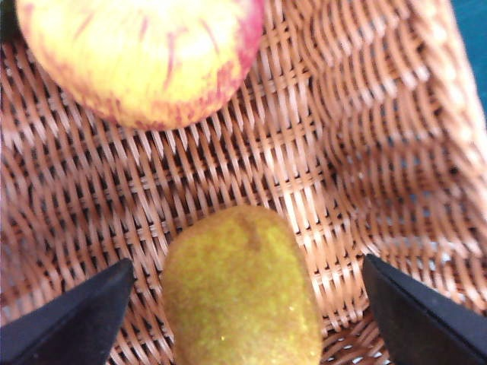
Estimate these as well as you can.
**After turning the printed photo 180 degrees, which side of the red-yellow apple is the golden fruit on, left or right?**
Left

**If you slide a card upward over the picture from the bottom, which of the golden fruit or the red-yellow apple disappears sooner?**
The golden fruit

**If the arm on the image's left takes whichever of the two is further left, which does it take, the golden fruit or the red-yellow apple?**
The red-yellow apple

